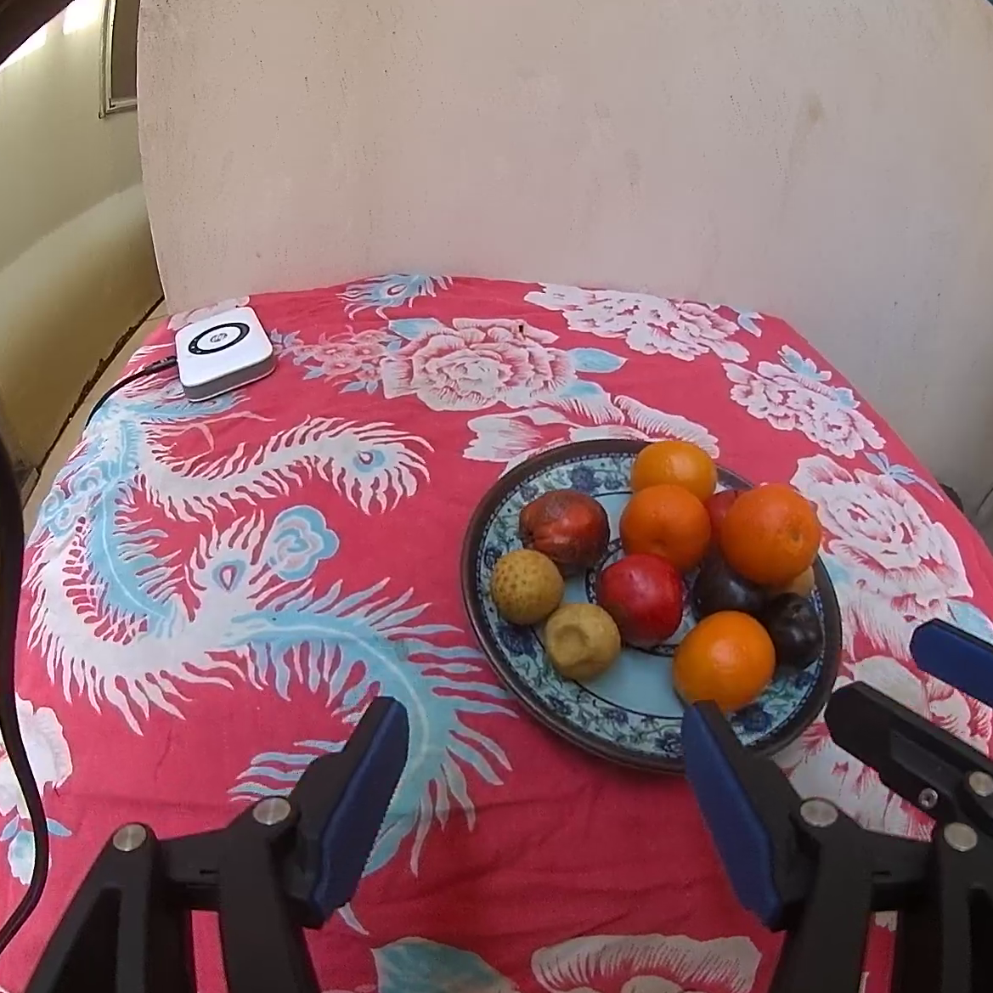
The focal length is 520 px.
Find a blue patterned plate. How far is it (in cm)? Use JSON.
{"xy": [622, 714], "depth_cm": 16.1}
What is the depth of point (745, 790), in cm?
8.2
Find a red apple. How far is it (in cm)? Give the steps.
Position in the image: (640, 592)
Endpoints: (619, 560), (672, 633)
Apparent size = √((672 − 619)² + (633 − 560)²) = 90 px
Physical size ≈ 2.9 cm
Distance = focal length × physical size ÷ apparent size = 520 × 2.9 ÷ 90 = 16.8 cm
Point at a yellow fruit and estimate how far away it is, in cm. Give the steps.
Position in the image: (527, 584)
Endpoints: (490, 586), (563, 586)
Apparent size = 563 − 490 = 73 px
Physical size ≈ 2.3 cm
Distance = focal length × physical size ÷ apparent size = 520 × 2.3 ÷ 73 = 16.4 cm
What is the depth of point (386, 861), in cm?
12.8
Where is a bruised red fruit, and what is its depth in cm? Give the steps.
Position in the image: (565, 527)
Endpoints: (530, 502), (604, 552)
Apparent size = √((604 − 530)² + (552 − 502)²) = 89 px
Physical size ≈ 3.1 cm
Distance = focal length × physical size ÷ apparent size = 520 × 3.1 ÷ 89 = 18.1 cm
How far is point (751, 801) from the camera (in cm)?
7.9
